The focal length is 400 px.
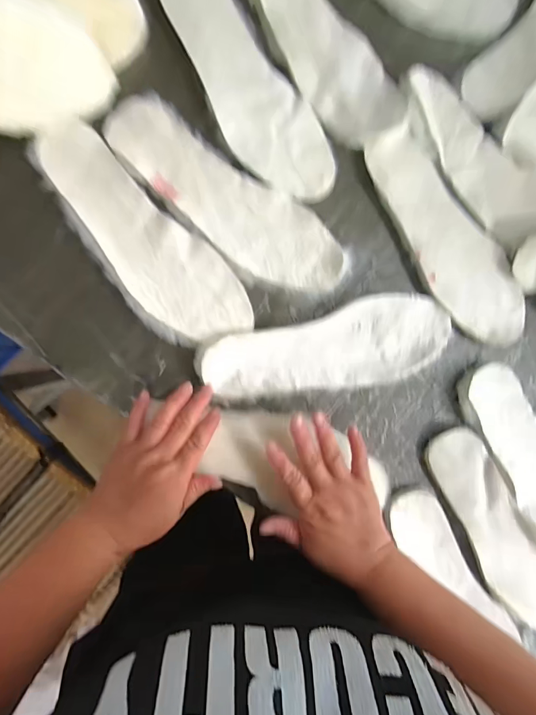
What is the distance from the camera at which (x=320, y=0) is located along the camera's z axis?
42.6 centimetres

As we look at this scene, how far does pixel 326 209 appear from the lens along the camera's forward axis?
44.5 cm

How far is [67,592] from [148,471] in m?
0.111

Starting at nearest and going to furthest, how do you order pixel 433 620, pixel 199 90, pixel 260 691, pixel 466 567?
1. pixel 260 691
2. pixel 433 620
3. pixel 199 90
4. pixel 466 567

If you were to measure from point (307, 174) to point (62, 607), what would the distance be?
1.511 ft

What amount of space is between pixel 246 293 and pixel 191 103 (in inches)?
8.08

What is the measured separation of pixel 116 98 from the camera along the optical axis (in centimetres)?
40.9

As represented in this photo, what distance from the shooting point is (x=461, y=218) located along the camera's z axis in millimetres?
449

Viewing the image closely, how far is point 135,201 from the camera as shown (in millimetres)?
411

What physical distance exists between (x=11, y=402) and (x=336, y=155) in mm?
602

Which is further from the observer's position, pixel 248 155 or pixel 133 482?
pixel 248 155

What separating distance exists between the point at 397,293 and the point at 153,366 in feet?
0.927

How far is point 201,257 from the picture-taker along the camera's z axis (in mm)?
417

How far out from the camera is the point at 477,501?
0.459 meters

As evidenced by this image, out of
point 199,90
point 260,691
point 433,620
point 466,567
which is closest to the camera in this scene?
point 260,691

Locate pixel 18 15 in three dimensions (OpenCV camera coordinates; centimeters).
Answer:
(-20.0, -27.3, 32.0)

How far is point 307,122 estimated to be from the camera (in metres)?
0.425

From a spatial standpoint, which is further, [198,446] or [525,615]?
[525,615]

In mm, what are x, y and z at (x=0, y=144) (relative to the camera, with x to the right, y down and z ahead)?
(-274, -218, 410)

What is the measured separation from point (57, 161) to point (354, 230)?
0.318 m

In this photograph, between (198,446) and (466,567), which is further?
(466,567)

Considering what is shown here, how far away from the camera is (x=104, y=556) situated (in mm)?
348

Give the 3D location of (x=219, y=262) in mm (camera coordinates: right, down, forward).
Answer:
(-50, -99, 420)
